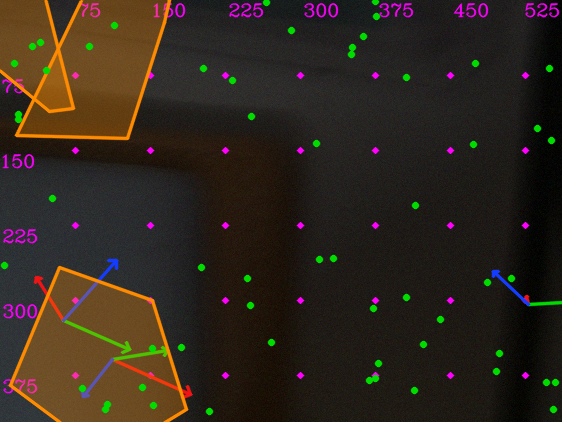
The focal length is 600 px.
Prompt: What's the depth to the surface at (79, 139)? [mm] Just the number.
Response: 96

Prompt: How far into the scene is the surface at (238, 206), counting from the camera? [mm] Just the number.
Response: 82

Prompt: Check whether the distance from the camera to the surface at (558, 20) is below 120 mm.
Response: yes

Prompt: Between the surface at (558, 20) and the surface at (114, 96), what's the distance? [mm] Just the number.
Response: 64

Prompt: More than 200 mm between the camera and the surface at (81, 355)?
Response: no

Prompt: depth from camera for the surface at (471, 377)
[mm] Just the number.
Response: 74

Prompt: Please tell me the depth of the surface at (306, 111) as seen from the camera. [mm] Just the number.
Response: 79

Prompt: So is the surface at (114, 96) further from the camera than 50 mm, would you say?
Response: yes

